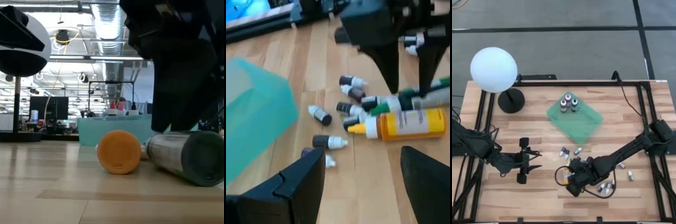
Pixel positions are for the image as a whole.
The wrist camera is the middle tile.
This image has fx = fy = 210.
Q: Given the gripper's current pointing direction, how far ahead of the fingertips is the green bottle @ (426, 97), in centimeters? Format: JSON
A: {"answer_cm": 17.0}
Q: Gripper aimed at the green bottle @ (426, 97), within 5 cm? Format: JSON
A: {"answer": false}
